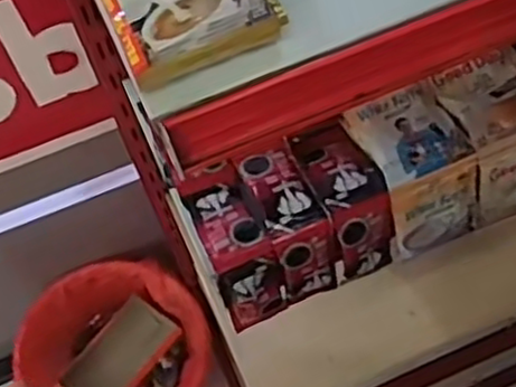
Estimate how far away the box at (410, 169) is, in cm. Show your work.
Edges: (390, 93), (452, 239)
Physical size ≈ 14.3 cm
Apparent size = √((452 - 390)² + (239 - 93)²) = 159 px
Focal length ≈ 750 px
Depth = focal length · physical size / apparent size = 750 · 14.3 / 159 = 67.5 cm
